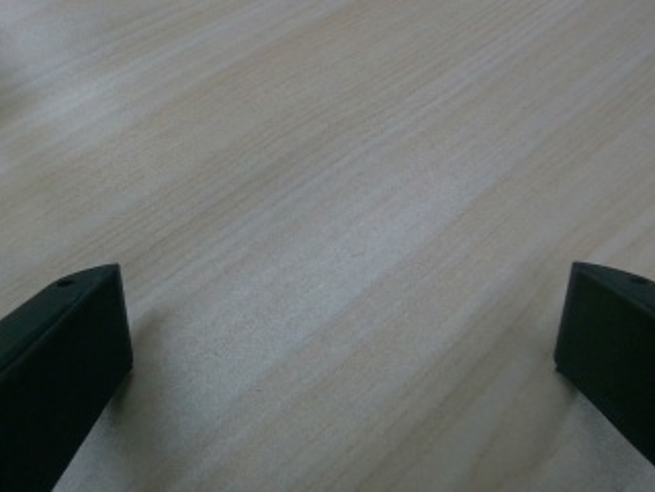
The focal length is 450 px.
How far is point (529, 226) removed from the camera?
11.8cm

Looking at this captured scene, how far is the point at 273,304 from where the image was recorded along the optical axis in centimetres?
10.5

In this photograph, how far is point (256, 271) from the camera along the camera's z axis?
0.357 feet

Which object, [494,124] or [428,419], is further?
[494,124]

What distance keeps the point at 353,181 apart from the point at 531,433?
73 mm

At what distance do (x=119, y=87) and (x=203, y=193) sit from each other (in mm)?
50

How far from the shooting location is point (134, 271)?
0.107m

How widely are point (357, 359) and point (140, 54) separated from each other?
119 mm

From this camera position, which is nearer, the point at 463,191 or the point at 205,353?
the point at 205,353

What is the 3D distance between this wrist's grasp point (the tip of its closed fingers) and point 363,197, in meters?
0.022

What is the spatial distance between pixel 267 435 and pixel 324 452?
0.040 ft

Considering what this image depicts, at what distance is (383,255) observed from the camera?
0.113 metres

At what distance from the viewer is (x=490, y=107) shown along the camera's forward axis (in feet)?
0.451

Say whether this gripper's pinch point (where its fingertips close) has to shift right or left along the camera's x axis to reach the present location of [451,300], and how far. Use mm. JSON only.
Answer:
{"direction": "right", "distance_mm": 25}

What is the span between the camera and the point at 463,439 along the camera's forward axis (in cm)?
9.4

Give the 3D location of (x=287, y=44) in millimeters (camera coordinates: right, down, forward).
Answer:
(-13, -67, 147)

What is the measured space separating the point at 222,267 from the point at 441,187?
62 mm

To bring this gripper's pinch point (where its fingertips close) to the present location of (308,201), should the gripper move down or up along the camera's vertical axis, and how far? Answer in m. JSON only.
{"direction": "up", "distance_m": 0.019}

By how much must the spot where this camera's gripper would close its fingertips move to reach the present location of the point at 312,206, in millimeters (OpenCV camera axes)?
(-9, -18, 4)

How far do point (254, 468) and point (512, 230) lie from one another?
0.085m

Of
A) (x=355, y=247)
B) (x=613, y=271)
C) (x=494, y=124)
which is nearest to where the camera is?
(x=613, y=271)

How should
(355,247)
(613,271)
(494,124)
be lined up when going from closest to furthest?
1. (613,271)
2. (355,247)
3. (494,124)

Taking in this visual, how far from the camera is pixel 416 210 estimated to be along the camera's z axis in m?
0.119

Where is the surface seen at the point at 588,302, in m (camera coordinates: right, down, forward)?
(0.046, 0.010, 0.080)

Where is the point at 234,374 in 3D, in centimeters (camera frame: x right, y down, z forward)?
(-2.1, 2.8, 9.8)

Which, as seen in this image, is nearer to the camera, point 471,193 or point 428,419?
point 428,419

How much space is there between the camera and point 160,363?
0.098m
